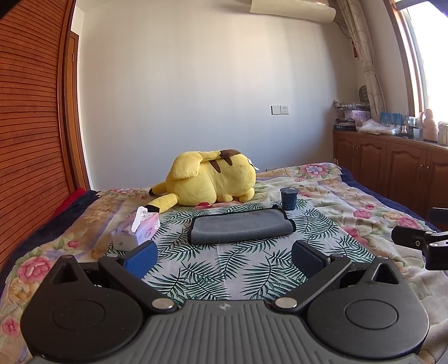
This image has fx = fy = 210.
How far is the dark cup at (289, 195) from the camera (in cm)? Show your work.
Actual size ≈ 8.0 cm
Edge pixels: (289, 187), (289, 210)
Size in the image = 210 - 187 = 23 px
Distance from the camera = focal length * actual size / size in the image = 210 * 8.0 / 23 = 73.0 cm
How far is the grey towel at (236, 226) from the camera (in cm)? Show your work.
Actual size ≈ 28.4 cm
Edge pixels: (188, 232), (292, 220)
Size in the image = sqrt((292 - 188)^2 + (232 - 220)^2) = 105 px
Distance from the camera = focal length * actual size / size in the image = 210 * 28.4 / 105 = 56.8 cm
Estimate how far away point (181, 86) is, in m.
1.626
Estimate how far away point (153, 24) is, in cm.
137.8
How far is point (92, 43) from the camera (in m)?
1.337
